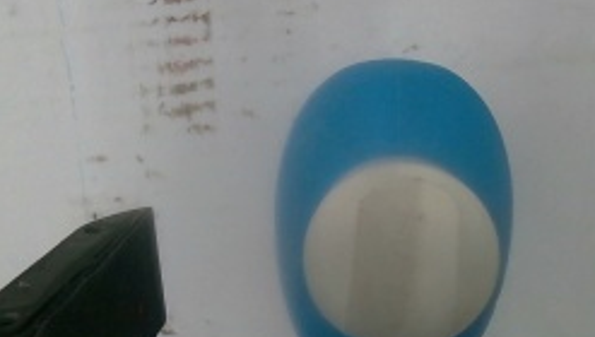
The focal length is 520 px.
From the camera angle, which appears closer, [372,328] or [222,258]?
[372,328]

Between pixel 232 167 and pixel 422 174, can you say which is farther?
pixel 232 167

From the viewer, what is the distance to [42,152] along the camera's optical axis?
0.288 meters

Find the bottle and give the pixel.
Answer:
(391, 109)

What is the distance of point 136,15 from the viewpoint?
0.273 m

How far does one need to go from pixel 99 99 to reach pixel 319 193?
222mm

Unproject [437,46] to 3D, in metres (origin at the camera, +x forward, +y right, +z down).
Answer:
(0.256, 0.069, -0.059)

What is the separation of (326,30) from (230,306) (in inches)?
6.08

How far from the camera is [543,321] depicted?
26.5cm

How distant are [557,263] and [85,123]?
0.843ft

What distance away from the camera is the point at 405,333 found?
3.29 inches

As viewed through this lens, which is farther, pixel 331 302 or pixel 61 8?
pixel 61 8

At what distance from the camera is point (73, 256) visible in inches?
3.16

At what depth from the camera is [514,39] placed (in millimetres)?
251

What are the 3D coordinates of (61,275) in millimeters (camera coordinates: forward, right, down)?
(75, -33, 15)

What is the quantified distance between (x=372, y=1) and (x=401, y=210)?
0.203 metres

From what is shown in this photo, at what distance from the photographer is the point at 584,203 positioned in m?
0.256

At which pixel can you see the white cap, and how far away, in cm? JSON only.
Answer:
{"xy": [401, 256], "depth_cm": 7.7}

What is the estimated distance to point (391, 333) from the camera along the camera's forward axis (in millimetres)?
84
